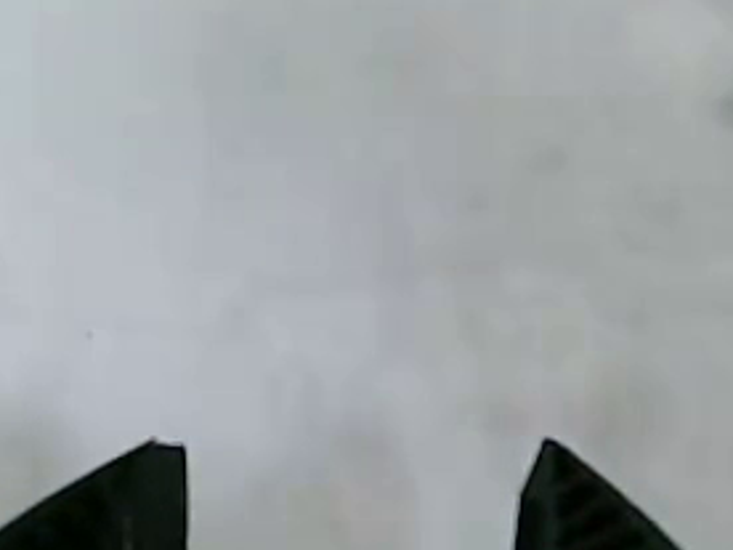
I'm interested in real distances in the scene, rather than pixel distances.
1. How much distance lies between point (x=659, y=229) and point (x=444, y=17), point to point?
4.3 cm
2. Estimate the real-world distance between point (x=694, y=352) and point (x=418, y=468).
3.8 cm
3. I'd like the distance from the camera to point (x=389, y=298).
16.2 cm
4. What distance separates point (x=62, y=158) from point (x=389, y=298)?
5.2 cm
5. Depth reading at point (x=62, y=158)?
17.2 cm
6. Depth estimate for point (x=410, y=35), please.
17.5 cm
7. Point (x=418, y=468) — depth?
15.4 cm
8. How far from the camera would you say point (x=444, y=17) is?
17.6 cm
